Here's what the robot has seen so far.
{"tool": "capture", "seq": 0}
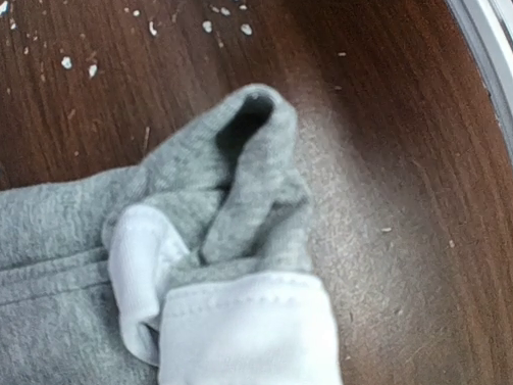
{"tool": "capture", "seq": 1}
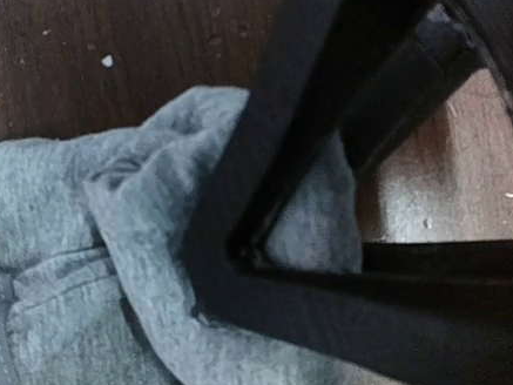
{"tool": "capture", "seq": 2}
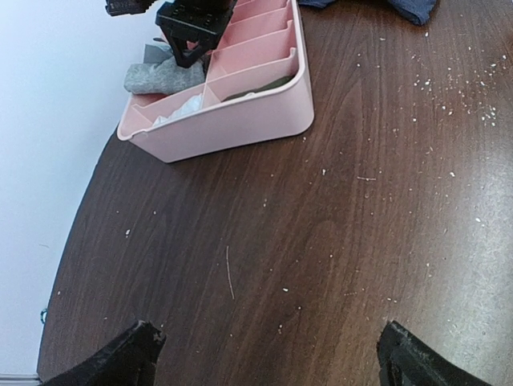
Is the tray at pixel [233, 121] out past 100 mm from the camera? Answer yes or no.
Yes
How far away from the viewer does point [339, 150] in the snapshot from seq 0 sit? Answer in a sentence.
Relative to the camera, point [339, 150] in the snapshot from seq 0 sits at a depth of 113 mm.
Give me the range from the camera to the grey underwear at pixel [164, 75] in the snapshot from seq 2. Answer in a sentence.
From the lens, the grey underwear at pixel [164, 75] in the snapshot from seq 2 is about 300 mm away.
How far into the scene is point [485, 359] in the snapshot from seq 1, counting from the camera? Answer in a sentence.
The camera's distance to point [485, 359] in the snapshot from seq 1 comes out to 29 mm.
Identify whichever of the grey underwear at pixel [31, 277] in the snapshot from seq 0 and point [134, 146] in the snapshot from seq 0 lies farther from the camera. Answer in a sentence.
Of the two, the grey underwear at pixel [31, 277] in the snapshot from seq 0 and point [134, 146] in the snapshot from seq 0, the farther is point [134, 146] in the snapshot from seq 0.
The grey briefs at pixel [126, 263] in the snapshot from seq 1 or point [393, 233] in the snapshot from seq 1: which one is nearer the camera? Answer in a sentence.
Weighing the grey briefs at pixel [126, 263] in the snapshot from seq 1 against point [393, 233] in the snapshot from seq 1 for camera distance, the nearer is the grey briefs at pixel [126, 263] in the snapshot from seq 1.
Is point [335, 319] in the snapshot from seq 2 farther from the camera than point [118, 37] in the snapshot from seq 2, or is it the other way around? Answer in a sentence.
Of point [335, 319] in the snapshot from seq 2 and point [118, 37] in the snapshot from seq 2, the more remote from the camera is point [118, 37] in the snapshot from seq 2.
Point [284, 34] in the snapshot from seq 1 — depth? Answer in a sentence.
From the lens, point [284, 34] in the snapshot from seq 1 is about 43 mm away.
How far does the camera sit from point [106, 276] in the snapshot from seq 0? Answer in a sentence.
The camera is separated from point [106, 276] in the snapshot from seq 0 by 78 mm.
